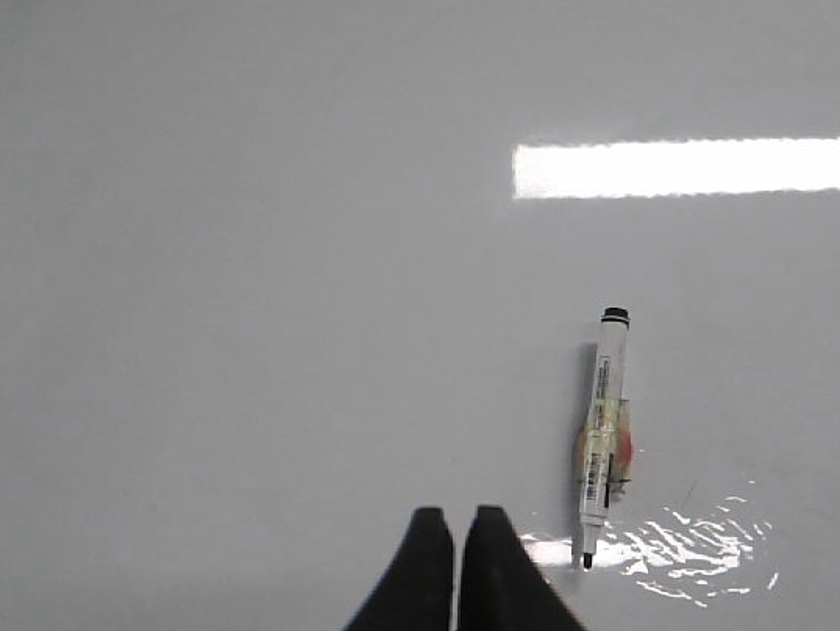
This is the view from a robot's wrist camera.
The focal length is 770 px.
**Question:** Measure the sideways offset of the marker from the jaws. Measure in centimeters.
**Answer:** Right: 7.9 cm

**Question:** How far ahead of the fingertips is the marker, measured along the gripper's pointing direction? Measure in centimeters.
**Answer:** 26.1 cm

